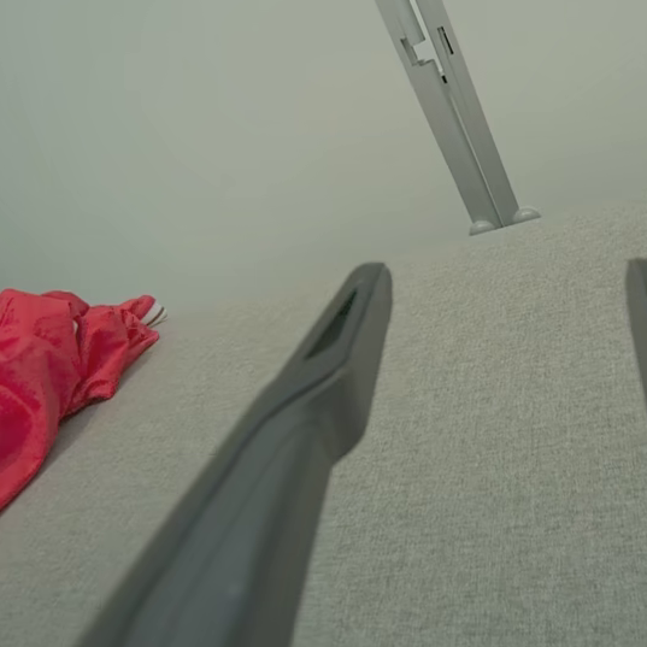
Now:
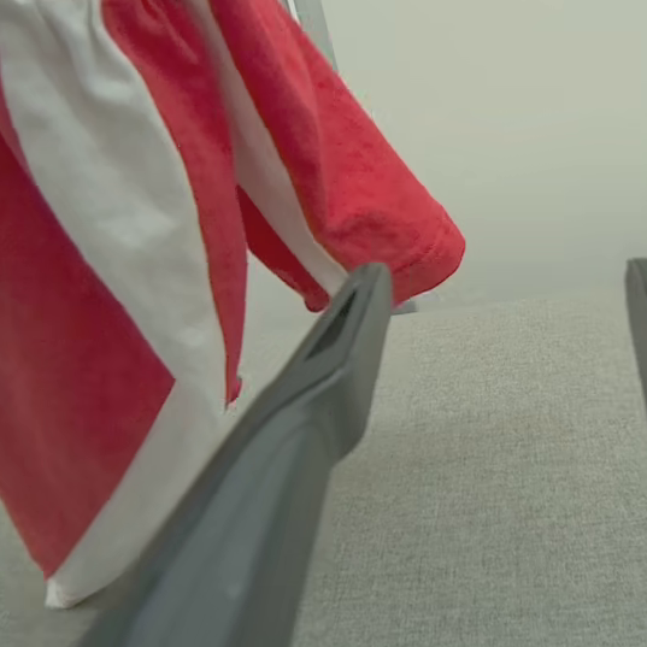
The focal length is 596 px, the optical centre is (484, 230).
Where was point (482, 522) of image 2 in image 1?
out of view
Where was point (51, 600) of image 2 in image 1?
hidden
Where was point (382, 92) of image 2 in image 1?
[485, 7]
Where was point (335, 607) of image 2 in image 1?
[533, 456]
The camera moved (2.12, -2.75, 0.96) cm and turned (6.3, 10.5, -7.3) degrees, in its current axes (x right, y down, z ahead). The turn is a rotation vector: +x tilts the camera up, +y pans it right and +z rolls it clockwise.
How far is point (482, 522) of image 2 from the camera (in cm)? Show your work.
Match in image 1: out of view, so can't triangulate
Estimated depth ≈ 27.3 cm
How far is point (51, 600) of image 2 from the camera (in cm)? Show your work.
Match in image 1: hidden, so can't triangulate
Estimated depth ≈ 26.2 cm
